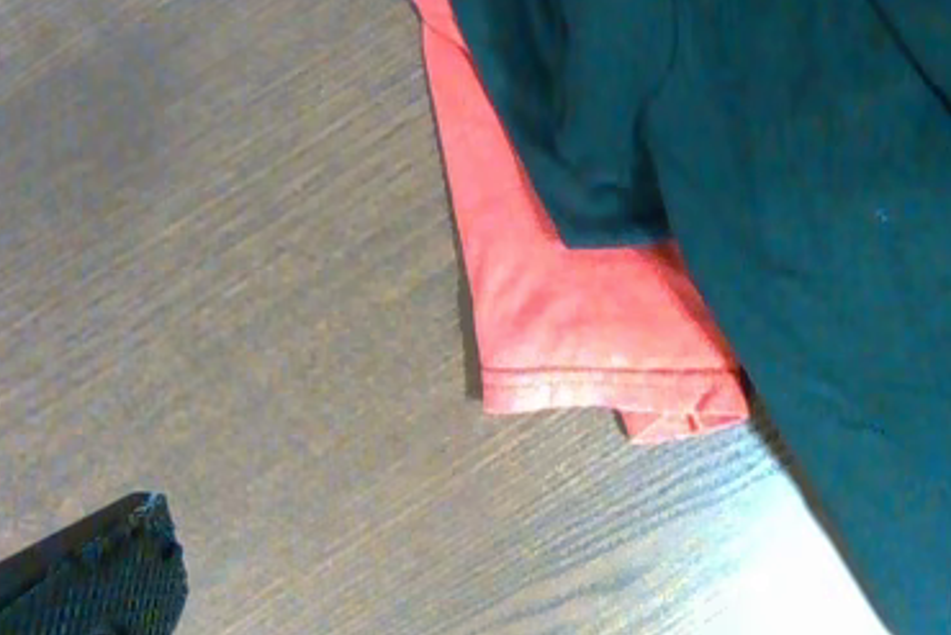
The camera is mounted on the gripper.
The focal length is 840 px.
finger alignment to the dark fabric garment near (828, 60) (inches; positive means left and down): -3.5, -0.3
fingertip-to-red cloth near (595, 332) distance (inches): 8.0
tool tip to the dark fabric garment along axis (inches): 8.5
